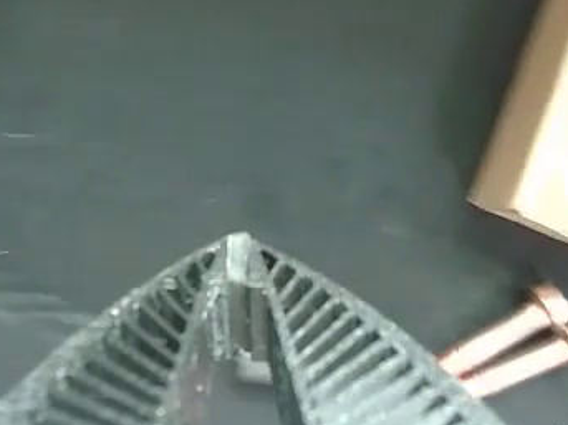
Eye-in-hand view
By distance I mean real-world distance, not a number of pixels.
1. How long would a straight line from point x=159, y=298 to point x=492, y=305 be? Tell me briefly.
Best guess: 19.5 cm.
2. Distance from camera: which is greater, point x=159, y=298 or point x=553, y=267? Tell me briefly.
Point x=553, y=267 is the more distant one.
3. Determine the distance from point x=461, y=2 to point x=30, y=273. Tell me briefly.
17.7 cm
